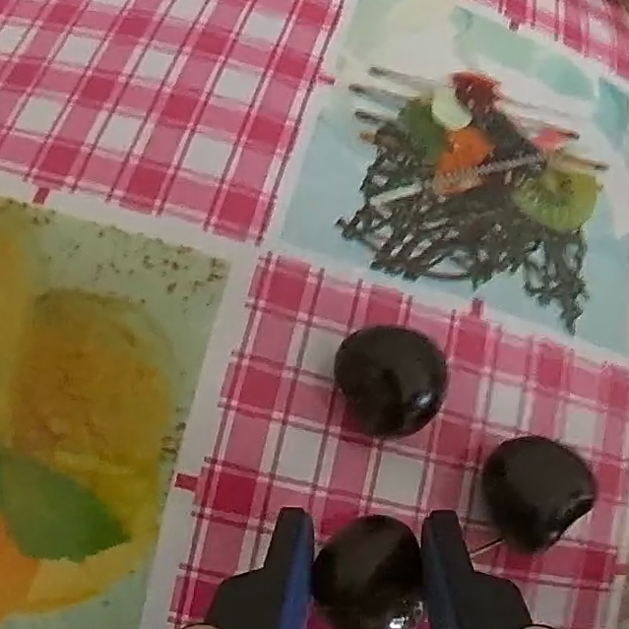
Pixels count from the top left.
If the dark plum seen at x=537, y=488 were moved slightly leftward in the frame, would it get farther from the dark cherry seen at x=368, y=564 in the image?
no
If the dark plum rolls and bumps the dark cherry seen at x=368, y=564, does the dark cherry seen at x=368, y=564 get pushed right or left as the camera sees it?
left
